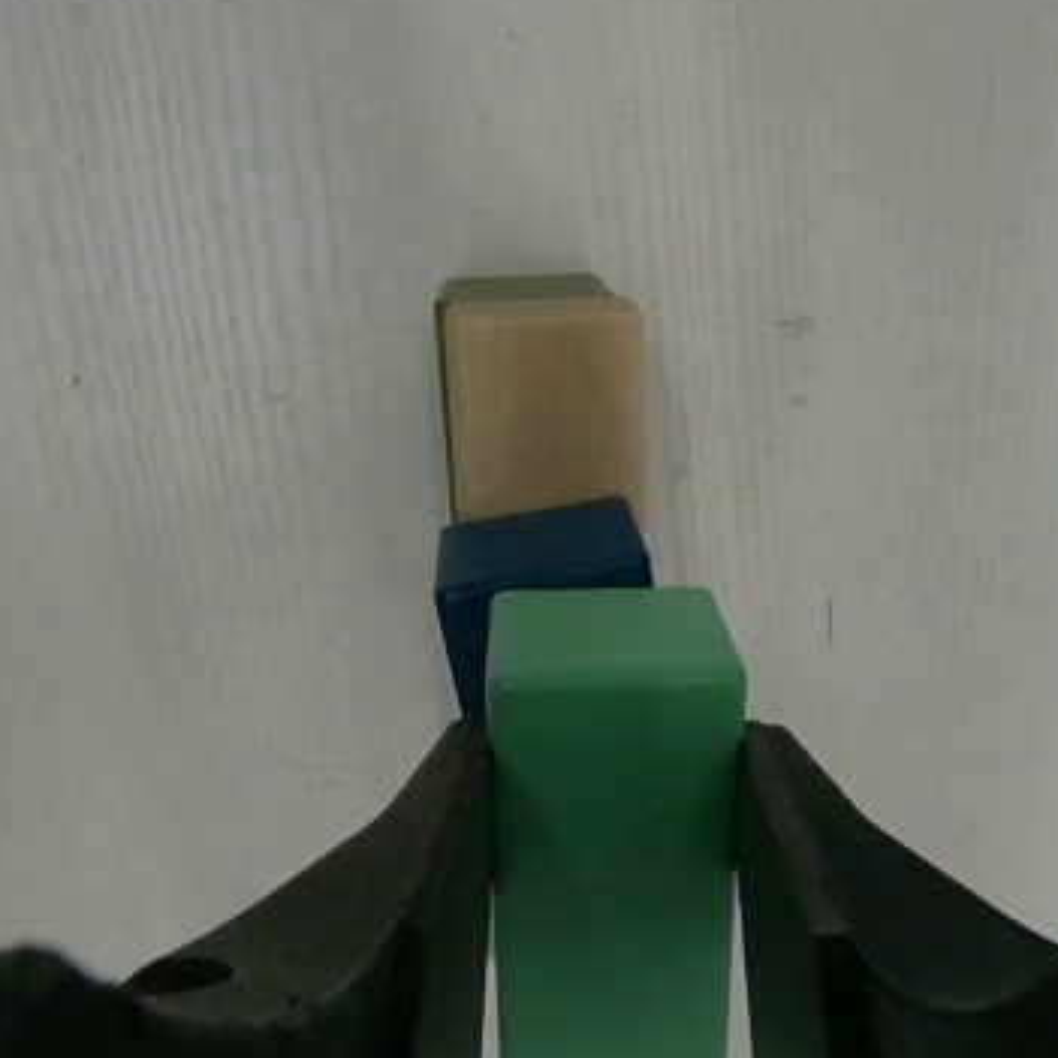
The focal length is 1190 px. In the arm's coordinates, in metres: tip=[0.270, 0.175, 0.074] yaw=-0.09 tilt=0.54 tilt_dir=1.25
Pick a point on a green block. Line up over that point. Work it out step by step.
Green block: at (619, 685)
Spot straight below the gripper: (628, 719)
Gap right in the image ≈ -0.003 m
Gap up in the image ≈ 0.012 m
Image right, in the arm's axes = (cos(yaw), sin(yaw)) = (cos(-0.09), sin(-0.09)) = (0.996, -0.090)
Image up, in the arm's axes = (-sin(yaw), cos(yaw)) = (0.090, 0.996)
Move = gap right · image right + gap up · image up = -0.003 · (0.996, -0.090) + 0.012 · (0.090, 0.996) = (-0.002, 0.012) m
Target = tip + move = (0.270, 0.175) + (-0.002, 0.012) = (0.268, 0.187) m
Distance to move = √((-0.002)² + 0.012²) = 0.012 m
Lined up before moving (within 0.02 m)? 0.012 < 0.02, so yes
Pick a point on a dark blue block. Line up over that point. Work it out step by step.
Dark blue block: at (586, 544)
Spot straight below the gripper: (628, 719)
Gap right in the image ≈ -0.003 m
Gap up in the image ≈ 0.015 m
Image right, in the arm's axes = (cos(yaw), sin(yaw)) = (cos(-0.09), sin(-0.09)) = (0.996, -0.090)
Image up, in the arm's axes = (-sin(yaw), cos(yaw)) = (0.090, 0.996)
Move = gap right · image right + gap up · image up = -0.003 · (0.996, -0.090) + 0.015 · (0.090, 0.996) = (-0.002, 0.015) m
Target = tip + move = (0.270, 0.175) + (-0.002, 0.015) = (0.268, 0.190) m
Distance to move = √((-0.002)² + 0.015²) = 0.015 m
Lined up before moving (within 0.02 m)? 0.015 < 0.02, so yes
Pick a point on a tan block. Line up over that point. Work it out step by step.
Tan block: at (544, 375)
Spot straight below the gripper: (628, 719)
Gap right in the image ≈ -0.007 m
Gap up in the image ≈ 0.035 m
Image right, in the arm's axes = (cos(yaw), sin(yaw)) = (cos(-0.09), sin(-0.09)) = (0.996, -0.090)
Image up, in the arm's axes = (-sin(yaw), cos(yaw)) = (0.090, 0.996)
Move = gap right · image right + gap up · image up = -0.007 · (0.996, -0.090) + 0.035 · (0.090, 0.996) = (-0.004, 0.035) m
Target = tip + move = (0.270, 0.175) + (-0.004, 0.035) = (0.266, 0.210) m
Distance to move = √((-0.004)² + 0.035²) = 0.035 m
Lined up before moving (within 0.02 m)? 0.035 ≥ 0.02, so no
